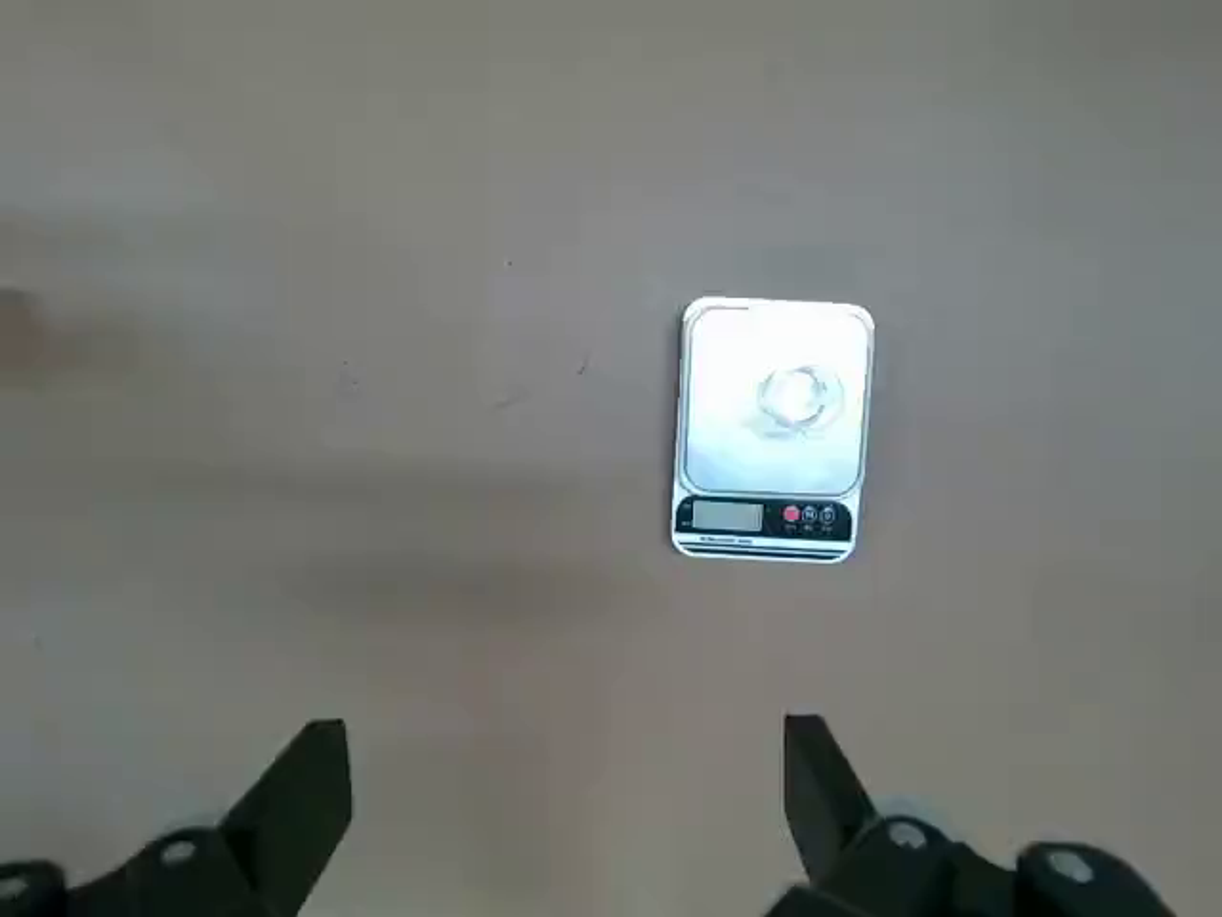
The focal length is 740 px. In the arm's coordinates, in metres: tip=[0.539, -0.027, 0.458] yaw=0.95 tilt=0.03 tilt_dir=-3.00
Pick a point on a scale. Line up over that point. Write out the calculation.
Scale: pixel (774, 371)
Where the gripper would land: (616, 476)
Offset right in the image ≈ 0.121 m
Offset up in the image ≈ 0.083 m
Image right, in the arm's axes = (cos(yaw), sin(yaw)) = (cos(0.95), sin(0.95)) = (0.582, 0.813)
Image up, in the arm's axes = (-sin(yaw), cos(yaw)) = (-0.813, 0.582)
Move = offset right · image right + offset up · image up = 0.121 · (0.582, 0.813) + 0.083 · (-0.813, 0.582) = (0.003, 0.147) m
Target = tip + move = (0.539, -0.027) + (0.003, 0.147) = (0.542, 0.120) m
Length of the move = √(0.003² + 0.147²) = 0.147 m
Lined up before the move (within 0.02 m)? 0.147 ≥ 0.02, so no
